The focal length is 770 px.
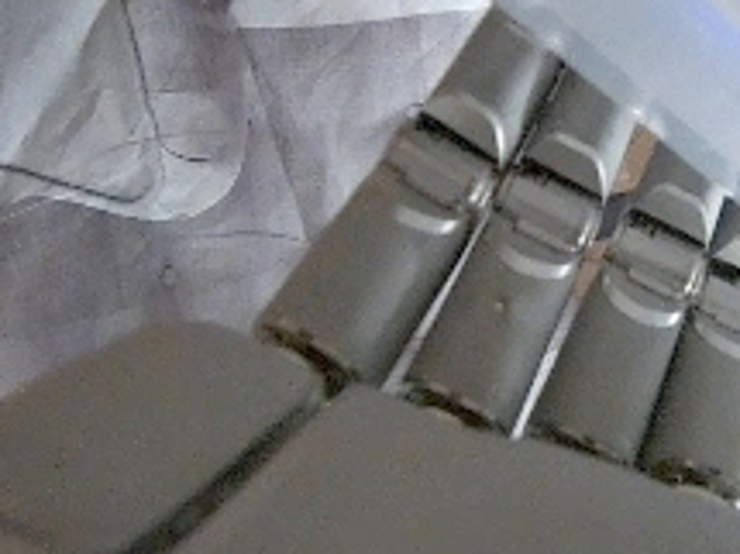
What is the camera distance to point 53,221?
0.59 m

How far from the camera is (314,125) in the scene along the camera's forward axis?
1.792 feet

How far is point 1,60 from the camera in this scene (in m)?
0.57

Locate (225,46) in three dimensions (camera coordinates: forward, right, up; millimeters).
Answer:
(544, -83, 136)

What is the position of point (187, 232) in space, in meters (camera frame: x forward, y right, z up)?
(0.576, -0.109, 0.028)

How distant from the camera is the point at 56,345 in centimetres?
61.5

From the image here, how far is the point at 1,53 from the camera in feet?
1.87

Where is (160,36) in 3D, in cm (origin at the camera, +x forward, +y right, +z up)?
(54.9, -12.1, 14.1)

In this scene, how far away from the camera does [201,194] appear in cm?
56.9

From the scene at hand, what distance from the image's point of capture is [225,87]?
55.0 centimetres

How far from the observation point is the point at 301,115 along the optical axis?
1.791 feet

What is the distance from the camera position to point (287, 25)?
1.749 ft
